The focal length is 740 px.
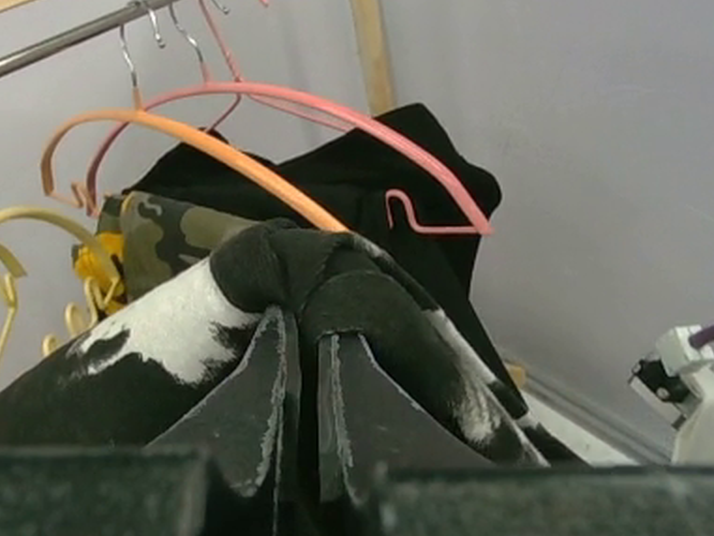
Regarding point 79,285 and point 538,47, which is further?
point 79,285

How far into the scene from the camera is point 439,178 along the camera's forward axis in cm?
49.5

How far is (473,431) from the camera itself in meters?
0.13

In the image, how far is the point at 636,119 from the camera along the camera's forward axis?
67.3cm

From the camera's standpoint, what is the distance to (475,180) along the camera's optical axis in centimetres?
53.7

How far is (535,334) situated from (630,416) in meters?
0.15

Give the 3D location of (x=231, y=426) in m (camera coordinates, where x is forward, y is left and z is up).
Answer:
(0.086, 0.015, -0.018)

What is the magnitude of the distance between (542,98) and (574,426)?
367 millimetres

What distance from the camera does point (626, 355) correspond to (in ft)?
2.67

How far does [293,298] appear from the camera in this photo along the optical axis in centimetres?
13.9

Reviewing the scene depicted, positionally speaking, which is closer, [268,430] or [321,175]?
[268,430]

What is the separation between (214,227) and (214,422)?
1.494 feet

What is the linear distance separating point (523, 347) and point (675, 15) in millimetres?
477

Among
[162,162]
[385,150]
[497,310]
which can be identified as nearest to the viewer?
[385,150]

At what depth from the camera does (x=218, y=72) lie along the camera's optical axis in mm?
861

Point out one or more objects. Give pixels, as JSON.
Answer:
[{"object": "speckled trousers", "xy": [162, 332]}]

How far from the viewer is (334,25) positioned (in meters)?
0.92

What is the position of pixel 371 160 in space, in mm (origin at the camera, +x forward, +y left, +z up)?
(540, -11, 80)
